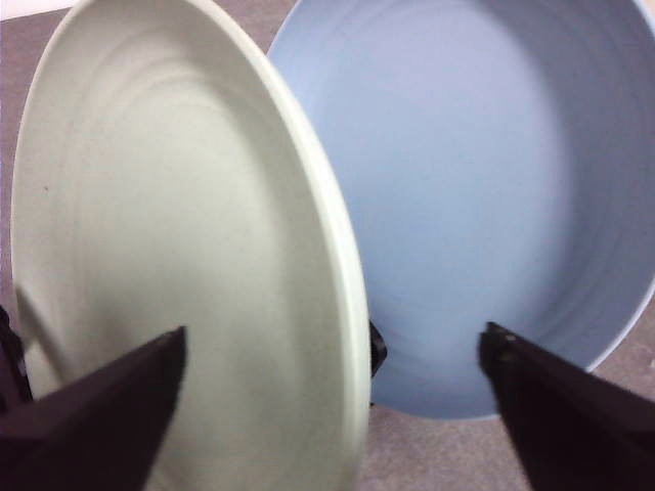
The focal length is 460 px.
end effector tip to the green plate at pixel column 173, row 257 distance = 0.074 metres.
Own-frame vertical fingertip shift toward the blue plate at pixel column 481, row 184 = Up.
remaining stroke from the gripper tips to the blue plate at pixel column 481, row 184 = 0.071 metres.
